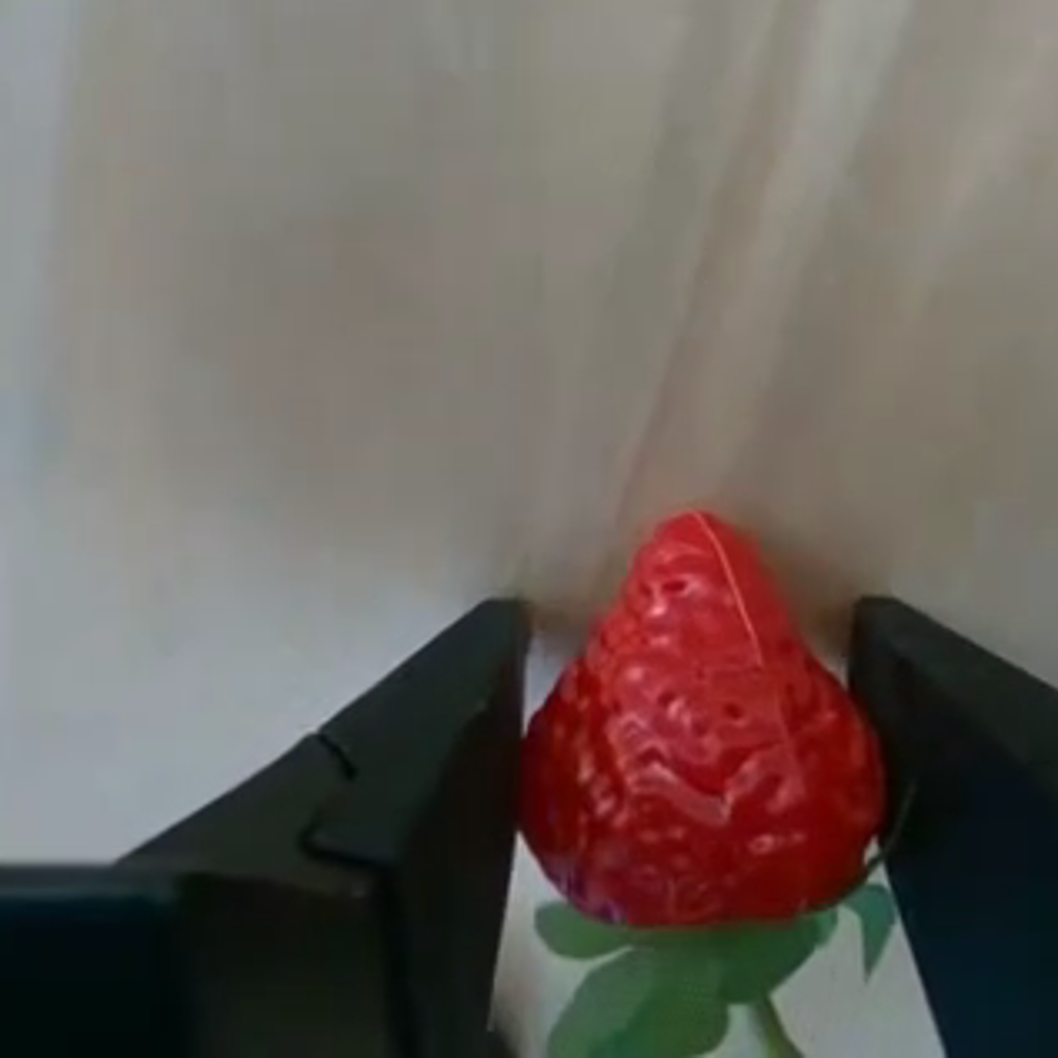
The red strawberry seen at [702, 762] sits 84 mm from the camera.
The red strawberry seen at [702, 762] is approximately 28 mm in width.
